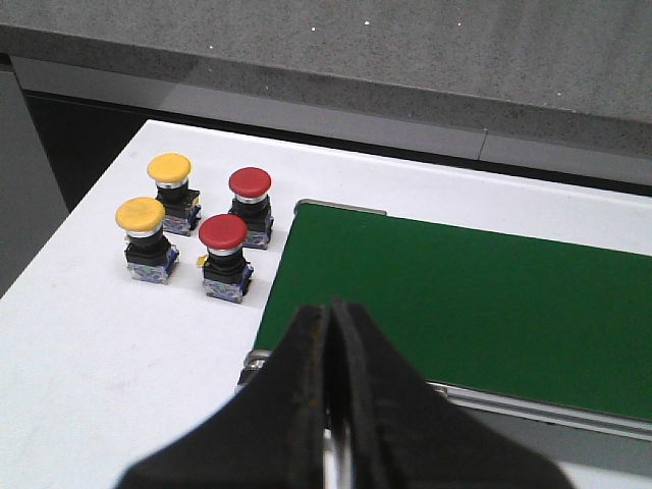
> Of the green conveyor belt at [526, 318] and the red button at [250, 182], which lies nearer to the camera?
the green conveyor belt
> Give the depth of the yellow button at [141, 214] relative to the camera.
40.6cm
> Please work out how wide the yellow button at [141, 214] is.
3.7cm
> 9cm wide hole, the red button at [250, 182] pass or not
yes
